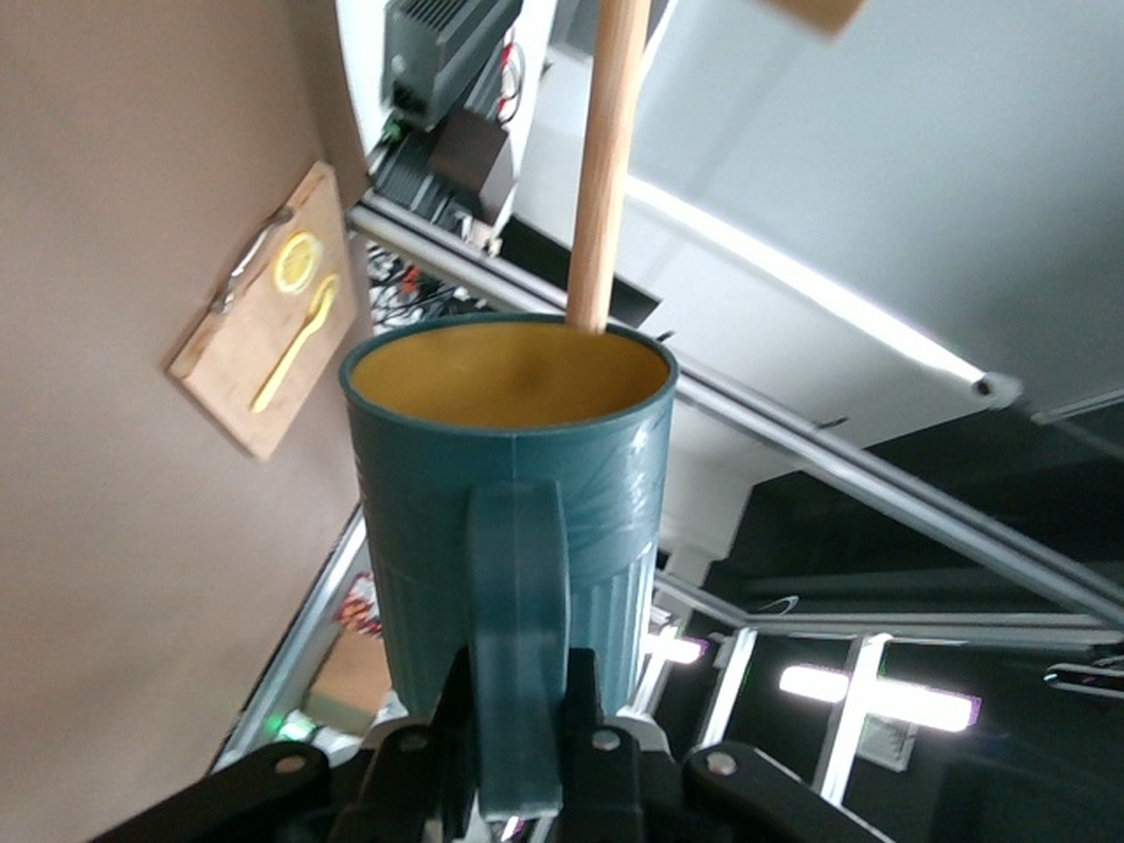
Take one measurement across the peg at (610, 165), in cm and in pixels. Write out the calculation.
True size ≈ 1.2 cm
Endpoints: (581, 162), (628, 167)
Size in the image = √((628 - 581)² + (167 - 162)²) = 47 px
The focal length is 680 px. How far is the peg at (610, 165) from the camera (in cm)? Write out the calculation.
Depth = focal length × true size / size in the image = 680 × 1.2 / 47 = 17.4 cm
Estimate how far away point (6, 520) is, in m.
0.447
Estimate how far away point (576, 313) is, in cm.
19.4
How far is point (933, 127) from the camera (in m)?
2.437
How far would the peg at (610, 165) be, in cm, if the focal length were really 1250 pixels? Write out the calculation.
Depth = focal length × true size / size in the image = 1250 × 1.2 / 47 = 31.9 cm
